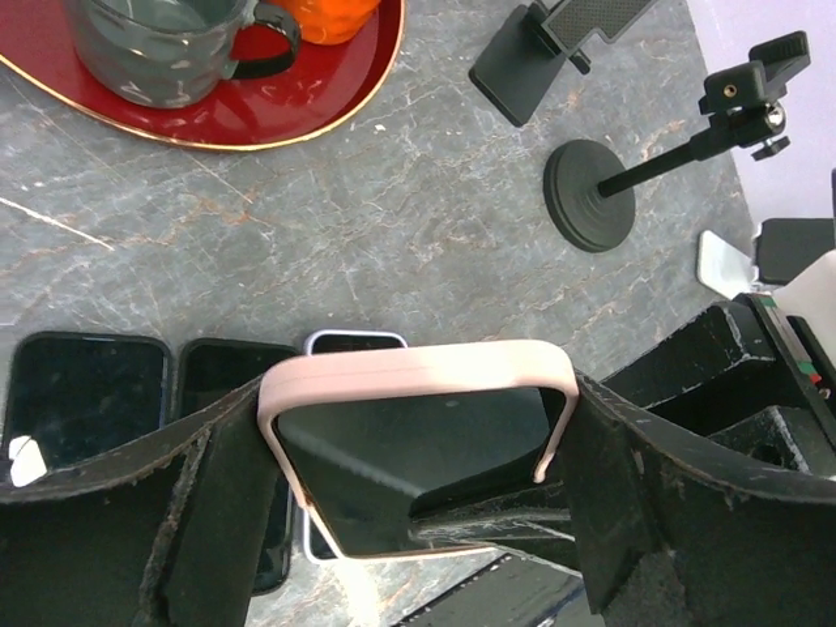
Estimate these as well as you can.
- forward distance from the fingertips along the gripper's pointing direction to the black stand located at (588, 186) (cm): 32.4
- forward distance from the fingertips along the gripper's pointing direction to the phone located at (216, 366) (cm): 9.3
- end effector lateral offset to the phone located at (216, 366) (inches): left: 4.9
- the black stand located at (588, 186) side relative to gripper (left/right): right
